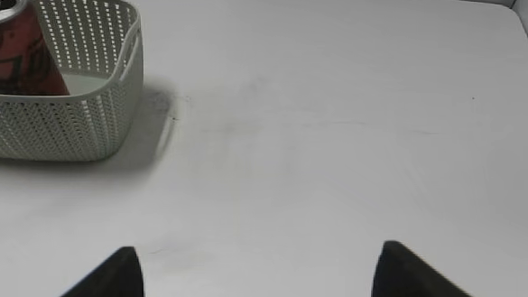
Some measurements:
how much further forward from the gripper tips to the basket near (92, 32)
(in cm)
Answer:
37.2 cm.
How much higher or lower than the tool line is the basket near (92, 32), as seen by the wrist camera, in cm?
Answer:
Up 3.0 cm.
Test item: indicate whether the basket near (92, 32) is located left or right of the gripper.
Answer:
Left.
